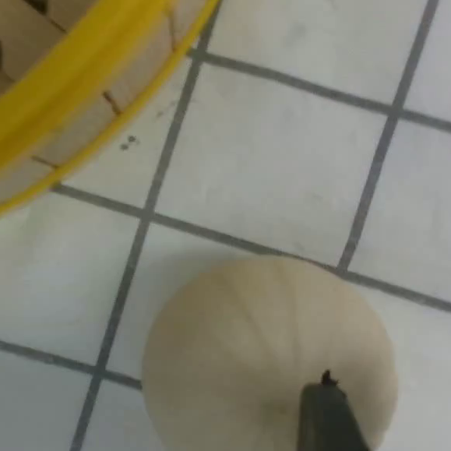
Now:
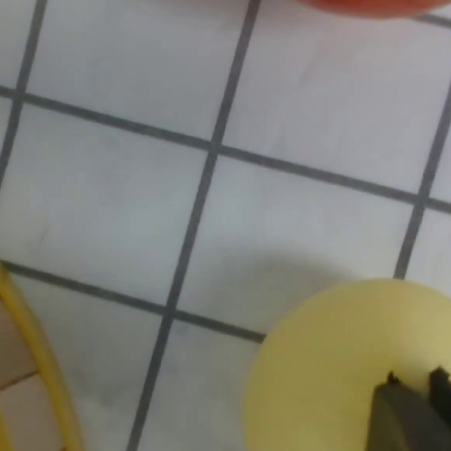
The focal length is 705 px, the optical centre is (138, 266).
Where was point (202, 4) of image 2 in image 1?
out of view
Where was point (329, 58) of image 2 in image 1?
out of view
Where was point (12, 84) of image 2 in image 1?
out of view
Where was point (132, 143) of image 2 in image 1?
out of view
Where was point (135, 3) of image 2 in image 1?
out of view
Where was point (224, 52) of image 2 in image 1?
out of view
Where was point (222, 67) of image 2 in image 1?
out of view
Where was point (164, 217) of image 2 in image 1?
out of view
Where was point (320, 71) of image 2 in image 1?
out of view
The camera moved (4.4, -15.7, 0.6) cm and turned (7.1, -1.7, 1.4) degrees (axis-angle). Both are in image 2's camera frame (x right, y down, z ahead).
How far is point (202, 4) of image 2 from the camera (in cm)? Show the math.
In image 1: out of view, so can't triangulate
Estimated depth ~ 16.9 cm
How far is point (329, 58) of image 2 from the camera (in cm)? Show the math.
In image 1: out of view, so can't triangulate
Estimated depth ~ 16.6 cm
